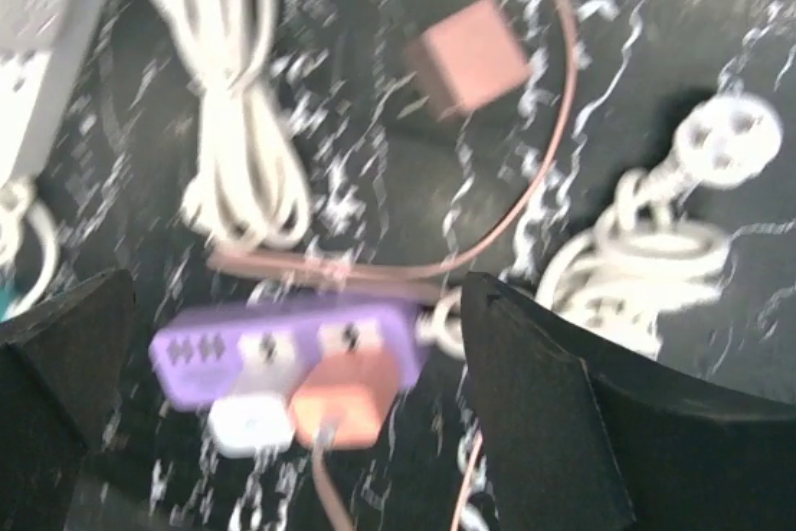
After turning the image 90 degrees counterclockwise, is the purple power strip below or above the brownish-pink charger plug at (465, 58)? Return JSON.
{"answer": "below"}
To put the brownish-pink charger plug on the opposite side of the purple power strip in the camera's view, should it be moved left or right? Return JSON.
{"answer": "left"}
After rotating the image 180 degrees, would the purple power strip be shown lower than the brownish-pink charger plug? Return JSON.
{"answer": "no"}
